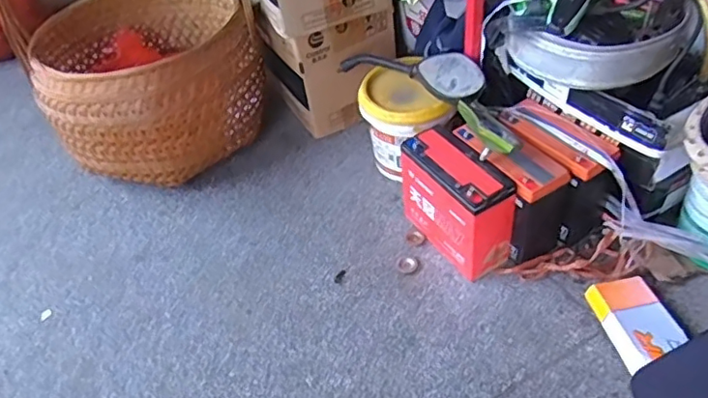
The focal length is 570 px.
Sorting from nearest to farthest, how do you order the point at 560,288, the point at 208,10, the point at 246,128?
the point at 560,288
the point at 246,128
the point at 208,10

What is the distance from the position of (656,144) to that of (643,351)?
287mm

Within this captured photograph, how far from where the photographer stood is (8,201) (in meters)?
1.13

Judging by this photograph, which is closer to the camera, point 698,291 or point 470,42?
point 698,291

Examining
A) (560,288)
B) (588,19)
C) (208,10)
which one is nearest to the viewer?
(588,19)

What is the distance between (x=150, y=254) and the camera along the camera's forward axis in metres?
1.01

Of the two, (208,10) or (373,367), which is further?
(208,10)

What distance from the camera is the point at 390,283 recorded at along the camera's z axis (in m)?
0.92

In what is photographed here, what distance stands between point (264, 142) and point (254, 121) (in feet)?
0.19

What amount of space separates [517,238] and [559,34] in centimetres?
31.0

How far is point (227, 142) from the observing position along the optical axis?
1.09m

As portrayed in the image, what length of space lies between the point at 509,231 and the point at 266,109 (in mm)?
573

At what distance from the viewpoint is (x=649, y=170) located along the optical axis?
0.82 metres

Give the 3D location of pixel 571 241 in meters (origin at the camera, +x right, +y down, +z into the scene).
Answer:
(0.363, 0.072, 0.954)

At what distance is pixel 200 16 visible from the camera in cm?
125.2

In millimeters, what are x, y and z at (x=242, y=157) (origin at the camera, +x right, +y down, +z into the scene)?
(-227, -84, 1162)

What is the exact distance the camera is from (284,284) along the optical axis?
3.064ft

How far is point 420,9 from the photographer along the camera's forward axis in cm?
106.8

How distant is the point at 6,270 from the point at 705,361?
105.3 cm

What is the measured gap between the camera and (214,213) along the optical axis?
1.07 meters

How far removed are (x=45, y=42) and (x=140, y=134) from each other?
30.3 centimetres

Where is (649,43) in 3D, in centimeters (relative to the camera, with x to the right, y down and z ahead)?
(41.7, -21.9, 80.7)
